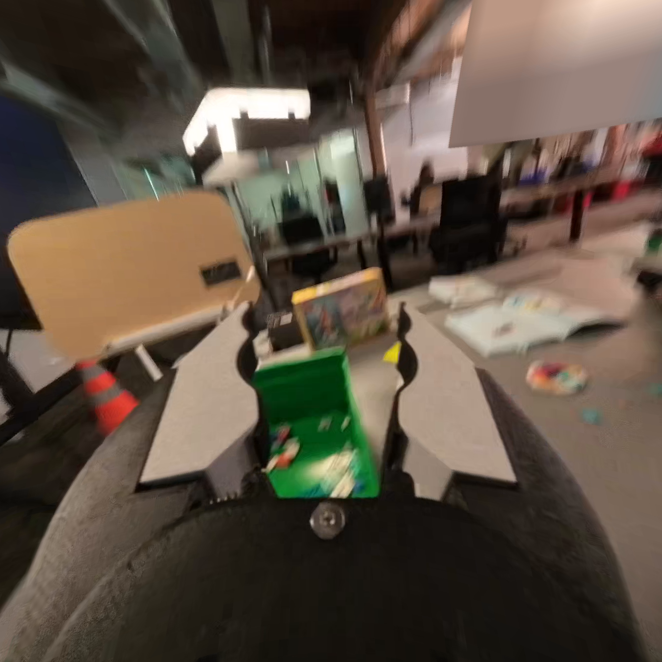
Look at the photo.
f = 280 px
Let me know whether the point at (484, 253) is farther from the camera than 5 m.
no

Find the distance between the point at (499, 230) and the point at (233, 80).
4.11 m

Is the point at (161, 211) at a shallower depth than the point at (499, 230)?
yes

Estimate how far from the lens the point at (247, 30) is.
2.86 m

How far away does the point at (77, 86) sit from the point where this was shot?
3.51 m

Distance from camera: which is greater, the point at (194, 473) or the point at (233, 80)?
the point at (233, 80)

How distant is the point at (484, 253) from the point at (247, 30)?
3.29 m

